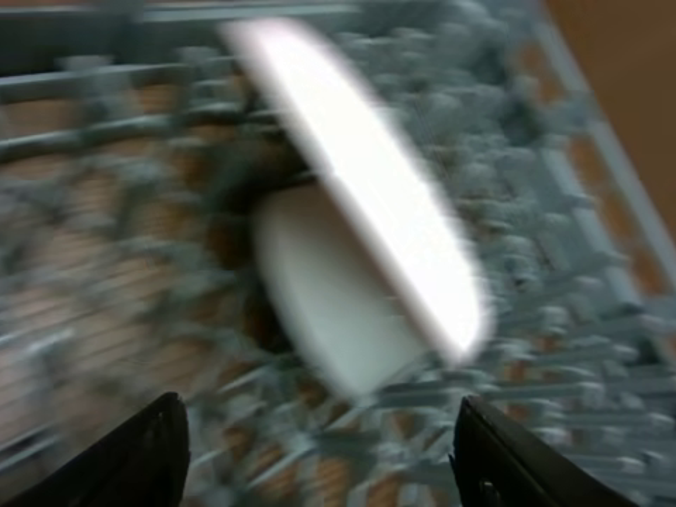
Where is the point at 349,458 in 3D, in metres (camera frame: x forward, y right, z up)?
(0.279, 0.007, -0.125)

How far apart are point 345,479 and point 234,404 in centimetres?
8.3

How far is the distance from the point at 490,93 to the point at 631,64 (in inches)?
8.05

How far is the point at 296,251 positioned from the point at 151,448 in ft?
0.451

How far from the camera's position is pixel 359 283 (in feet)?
0.678

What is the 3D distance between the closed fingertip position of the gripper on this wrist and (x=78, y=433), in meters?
0.179

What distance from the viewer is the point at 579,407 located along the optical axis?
15.26 inches

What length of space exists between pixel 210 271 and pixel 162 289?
30 mm

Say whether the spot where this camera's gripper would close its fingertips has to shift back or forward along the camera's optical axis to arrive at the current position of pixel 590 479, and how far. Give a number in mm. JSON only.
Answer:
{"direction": "back", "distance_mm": 32}

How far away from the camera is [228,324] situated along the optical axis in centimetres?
26.8

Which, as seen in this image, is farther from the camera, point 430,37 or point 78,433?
point 430,37

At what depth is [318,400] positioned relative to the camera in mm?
278

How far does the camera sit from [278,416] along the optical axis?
0.868 feet

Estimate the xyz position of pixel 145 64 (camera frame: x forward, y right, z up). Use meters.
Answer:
(0.282, -0.122, 0.120)

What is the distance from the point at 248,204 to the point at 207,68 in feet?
0.309

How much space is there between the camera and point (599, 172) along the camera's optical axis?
41.2 cm

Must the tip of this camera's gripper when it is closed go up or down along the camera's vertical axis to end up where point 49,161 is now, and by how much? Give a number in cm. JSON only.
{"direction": "up", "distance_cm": 8.6}

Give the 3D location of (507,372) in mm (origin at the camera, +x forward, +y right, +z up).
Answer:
(364, 133, -94)

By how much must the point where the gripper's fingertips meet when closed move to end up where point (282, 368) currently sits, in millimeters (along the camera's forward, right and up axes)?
(179, -30, -35)

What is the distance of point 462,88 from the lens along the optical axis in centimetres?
43.3

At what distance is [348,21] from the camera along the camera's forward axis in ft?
1.096

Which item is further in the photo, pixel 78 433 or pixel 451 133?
pixel 451 133

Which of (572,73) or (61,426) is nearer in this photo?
(61,426)

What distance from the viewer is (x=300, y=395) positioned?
0.274m

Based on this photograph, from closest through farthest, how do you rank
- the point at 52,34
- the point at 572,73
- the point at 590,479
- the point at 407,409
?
the point at 590,479 < the point at 52,34 < the point at 407,409 < the point at 572,73

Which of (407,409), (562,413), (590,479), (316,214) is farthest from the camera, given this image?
(562,413)

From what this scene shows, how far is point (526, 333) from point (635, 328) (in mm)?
108
